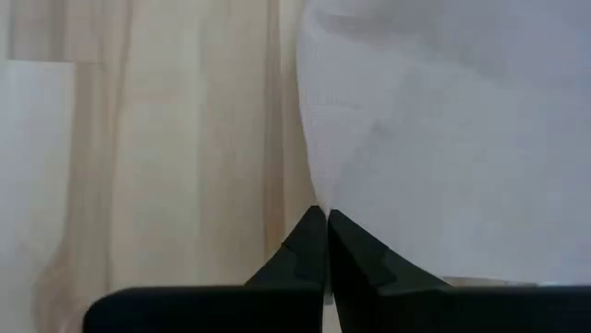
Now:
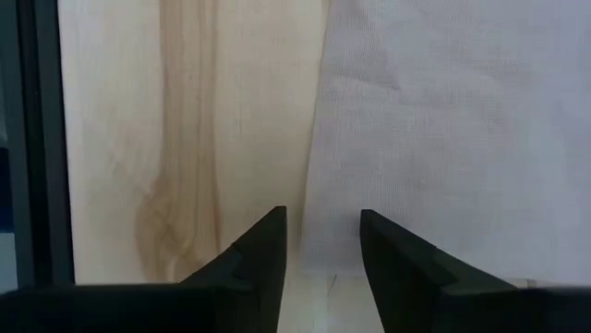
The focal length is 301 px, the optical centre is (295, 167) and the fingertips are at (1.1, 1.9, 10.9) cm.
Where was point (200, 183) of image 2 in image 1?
[96, 253]
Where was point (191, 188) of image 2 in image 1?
[87, 257]
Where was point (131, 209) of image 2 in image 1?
[30, 278]
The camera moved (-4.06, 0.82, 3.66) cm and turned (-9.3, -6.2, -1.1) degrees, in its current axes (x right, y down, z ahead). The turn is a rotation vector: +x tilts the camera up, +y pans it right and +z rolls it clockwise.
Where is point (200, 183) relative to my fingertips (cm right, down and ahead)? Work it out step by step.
Same point in image 1: (96, 253)
Lens distortion: small
Corrected for the turn = (96, 253) rotated by (9.3, 6.2, 1.1) degrees = (144, 195)
Parallax in x = 144 - 200 = -56 px
Pixels from centre = 144 - 295 = -151 px
Depth = (focal length * move right - pixels from centre * move ahead) / parallax = (301 * (-4.06) - (-151) * 3.66) / (-56) = (-1222.06 - (-552.66)) / (-56) = -669.4 / (-56) = 12.0 cm
Right of the camera = (x - centre x) * depth / focal length = (200 - 295) * 12.0 / 301 = -3.8 cm
Down from the camera = (y - centre y) * depth / focal length = (183 - 167) * 12.0 / 301 = 0.6 cm
From the fingertips = (right, down, depth) - fingertips = (-3.8, 0.6, 12.0) - (1.1, 1.9, 10.9) = (-4.9, -1.3, 1.1) cm
Between the fingers? maybe
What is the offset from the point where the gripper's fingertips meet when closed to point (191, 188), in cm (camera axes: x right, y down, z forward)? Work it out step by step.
Same point in image 1: (87, 257)
Lens distortion: small
Corrected for the turn = (87, 257) rotated by (9.3, 6.2, 1.1) degrees = (136, 199)
Parallax in x = 136 - 191 = -55 px
Pixels from centre = 136 - 295 = -159 px
Depth = (focal length * move right - pixels from centre * move ahead) / parallax = (301 * (-4.06) - (-159) * 3.66) / (-55) = (-1222.06 - (-581.94)) / (-55) = -640.12 / (-55) = 11.6 cm
Right of the camera = (x - centre x) * depth / focal length = (191 - 295) * 11.6 / 301 = -4.0 cm
Down from the camera = (y - centre y) * depth / focal length = (188 - 167) * 11.6 / 301 = 0.8 cm
From the fingertips = (right, down, depth) - fingertips = (-4.0, 0.8, 11.6) - (1.1, 1.9, 10.9) = (-5.1, -1.1, 0.7) cm
Between the fingers? no
